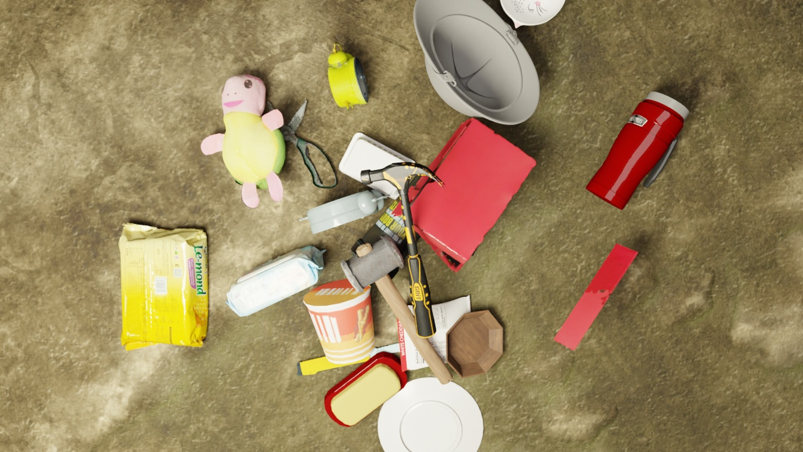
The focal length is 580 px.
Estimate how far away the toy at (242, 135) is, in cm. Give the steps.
Opposite edges: (248, 74), (248, 207)
Real size across the line of sight ~ 23.5 cm
Apparent size = 207 - 74 = 133 px
Depth = focal length * real size / apparent size = 580 * 23.5 / 133 = 102.5 cm
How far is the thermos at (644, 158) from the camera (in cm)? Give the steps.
Opposite edges: (673, 99), (609, 203)
Real size across the line of sight ~ 21.8 cm
Apparent size = sqrt((673 - 609)**2 + (203 - 99)**2) = 122 px
Depth = focal length * real size / apparent size = 580 * 21.8 / 122 = 103.6 cm
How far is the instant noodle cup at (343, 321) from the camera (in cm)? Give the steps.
Opposite edges: (339, 279), (339, 364)
Real size across the line of sight ~ 15.7 cm
Apparent size = 364 - 279 = 85 px
Depth = focal length * real size / apparent size = 580 * 15.7 / 85 = 107.1 cm
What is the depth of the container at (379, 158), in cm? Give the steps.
Opposite edges: (339, 163), (398, 193)
Real size across the line of sight ~ 12.2 cm
Apparent size = sqrt((398 - 339)**2 + (193 - 163)**2) = 66 px
Depth = focal length * real size / apparent size = 580 * 12.2 / 66 = 107.2 cm
